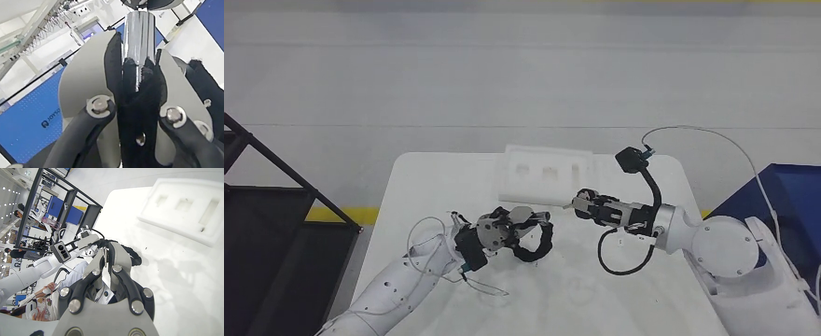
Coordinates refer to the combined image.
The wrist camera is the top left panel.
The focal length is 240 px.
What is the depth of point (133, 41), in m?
0.13
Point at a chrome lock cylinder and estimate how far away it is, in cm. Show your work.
Position in the image: (139, 37)
Opposite edges: (124, 47), (155, 47)
Size in pixels = 155 - 124 = 31 px
Physical size ≈ 1.6 cm
Distance from the camera = focal length * physical size / size in pixels = 240 * 1.6 / 31 = 12.4 cm
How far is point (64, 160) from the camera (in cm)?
7.1
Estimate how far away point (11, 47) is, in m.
6.14
